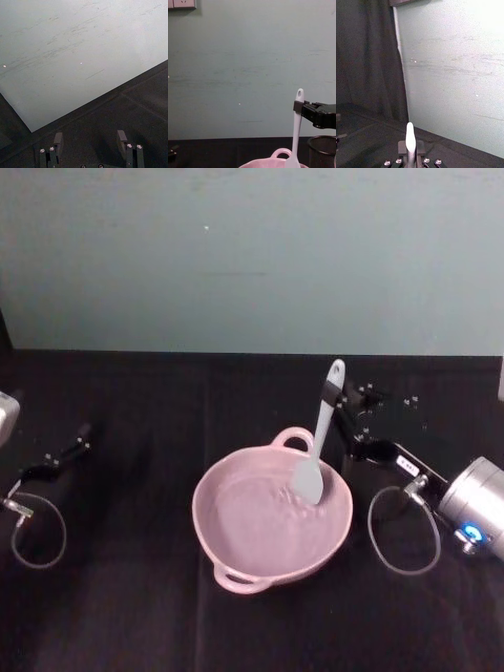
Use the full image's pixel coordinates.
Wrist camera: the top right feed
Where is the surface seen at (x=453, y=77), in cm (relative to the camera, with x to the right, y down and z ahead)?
(15.1, -3.2, 80.1)

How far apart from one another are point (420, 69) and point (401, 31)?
0.23 m

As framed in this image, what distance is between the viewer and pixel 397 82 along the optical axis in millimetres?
950

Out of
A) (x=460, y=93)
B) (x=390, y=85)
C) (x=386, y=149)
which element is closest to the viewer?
(x=386, y=149)

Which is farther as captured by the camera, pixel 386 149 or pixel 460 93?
pixel 460 93

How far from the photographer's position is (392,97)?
38.37 inches

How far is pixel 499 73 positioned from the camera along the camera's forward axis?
68.1cm

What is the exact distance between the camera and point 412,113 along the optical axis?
1.02 m

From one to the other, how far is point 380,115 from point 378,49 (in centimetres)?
37.8

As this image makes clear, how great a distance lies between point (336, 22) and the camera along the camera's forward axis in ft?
2.50

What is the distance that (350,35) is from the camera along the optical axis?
812 mm

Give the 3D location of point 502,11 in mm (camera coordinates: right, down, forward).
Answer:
(287, -253, 622)

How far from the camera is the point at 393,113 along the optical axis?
99.9 cm

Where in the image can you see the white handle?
(409, 139)

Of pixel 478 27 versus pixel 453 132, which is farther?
pixel 453 132

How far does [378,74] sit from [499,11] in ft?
2.06

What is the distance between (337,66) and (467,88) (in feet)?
2.08

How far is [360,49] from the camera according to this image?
854 mm
